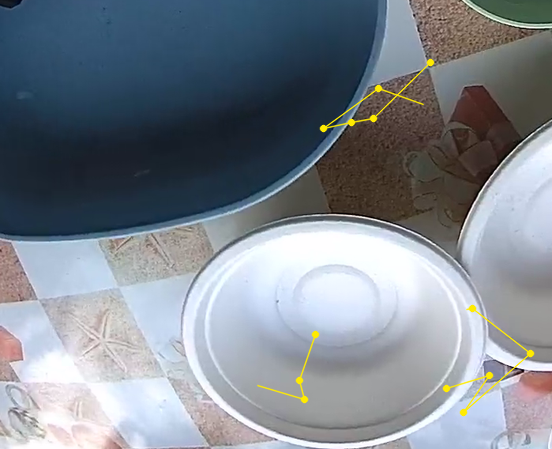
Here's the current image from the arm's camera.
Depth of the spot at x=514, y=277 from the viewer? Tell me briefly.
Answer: 23.0 centimeters.
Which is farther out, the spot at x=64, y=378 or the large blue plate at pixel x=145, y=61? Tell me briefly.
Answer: That's the spot at x=64, y=378.
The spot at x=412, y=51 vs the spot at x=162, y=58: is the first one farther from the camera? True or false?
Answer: True.
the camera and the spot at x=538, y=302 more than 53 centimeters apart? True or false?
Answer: False.
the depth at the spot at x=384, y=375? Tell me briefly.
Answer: Depth: 24.4 centimeters.
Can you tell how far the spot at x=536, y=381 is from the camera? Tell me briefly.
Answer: Its depth is about 25.8 centimeters.
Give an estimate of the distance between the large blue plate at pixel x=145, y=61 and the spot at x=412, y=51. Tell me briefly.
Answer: 12.1 centimeters
